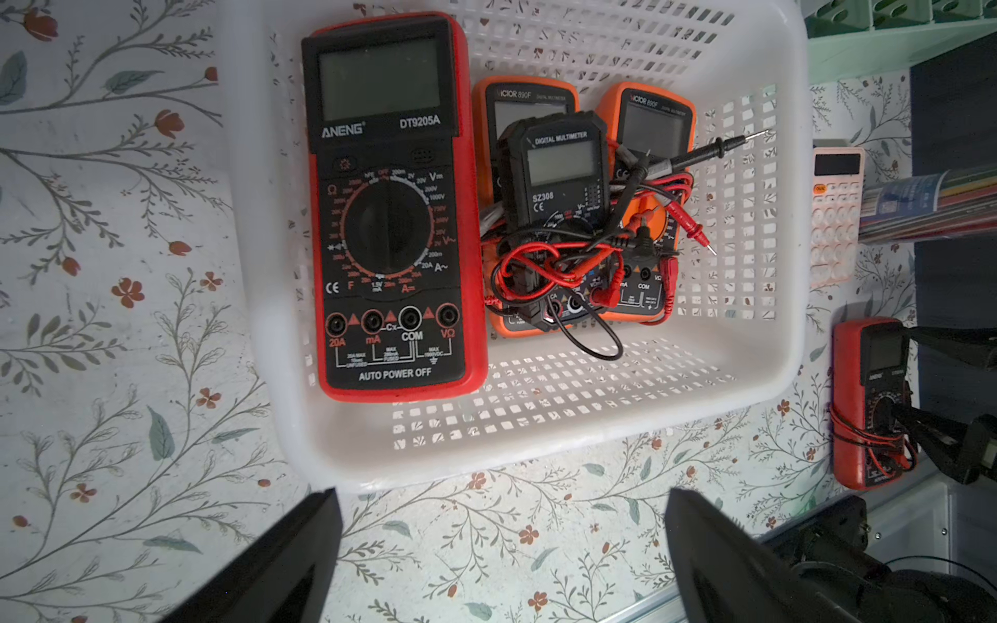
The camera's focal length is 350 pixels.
From the camera's view, is it false that the red-cased multimeter at (400, 303) is to the left of the gripper?
no

A horizontal line sweeps up the photo from the bottom edge. Which of the red-cased multimeter at (400, 303) or the orange multimeter at (510, 98) does it touch first?
the red-cased multimeter

If you swept your eyes down from the top edge of the picture, which of the orange multimeter at (510, 98) or the red-cased multimeter at (400, 303) would you come to first?
the orange multimeter

Which thirds line could the white basket at (722, 50) reach without crossing the centre of the frame: right or left?
right

